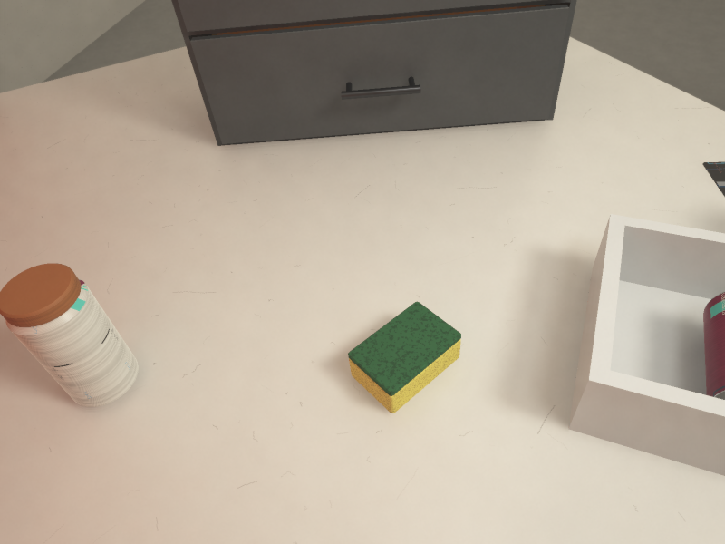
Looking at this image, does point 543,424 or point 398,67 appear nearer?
point 543,424

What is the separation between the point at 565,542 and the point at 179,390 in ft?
1.155

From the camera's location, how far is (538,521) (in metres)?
0.391

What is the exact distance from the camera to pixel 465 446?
0.436 metres

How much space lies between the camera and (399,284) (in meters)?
0.571

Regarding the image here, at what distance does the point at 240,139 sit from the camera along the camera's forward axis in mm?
781

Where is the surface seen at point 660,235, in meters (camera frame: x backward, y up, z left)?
(-0.492, 0.034, -0.280)

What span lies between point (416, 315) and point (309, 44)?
406 millimetres

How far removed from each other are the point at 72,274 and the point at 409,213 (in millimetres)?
380

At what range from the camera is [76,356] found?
0.436 metres

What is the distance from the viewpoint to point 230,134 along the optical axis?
775 mm

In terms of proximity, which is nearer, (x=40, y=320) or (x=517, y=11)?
(x=40, y=320)

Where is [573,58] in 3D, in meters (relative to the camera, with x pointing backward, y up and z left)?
(-0.910, 0.371, -0.367)

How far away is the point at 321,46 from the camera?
68.5 centimetres

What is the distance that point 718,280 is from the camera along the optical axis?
501 millimetres

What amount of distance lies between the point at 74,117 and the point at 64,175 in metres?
0.186

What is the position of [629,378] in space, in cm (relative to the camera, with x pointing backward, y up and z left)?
(-38.5, -7.8, -19.6)

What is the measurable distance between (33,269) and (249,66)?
0.403 meters

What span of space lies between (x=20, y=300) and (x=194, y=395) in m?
0.167

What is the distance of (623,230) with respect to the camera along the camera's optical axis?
494 mm

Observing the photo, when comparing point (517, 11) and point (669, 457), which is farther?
point (517, 11)

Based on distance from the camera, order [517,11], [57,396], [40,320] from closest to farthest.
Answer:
[40,320]
[57,396]
[517,11]

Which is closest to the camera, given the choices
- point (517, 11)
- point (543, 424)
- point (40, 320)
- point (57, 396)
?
point (40, 320)
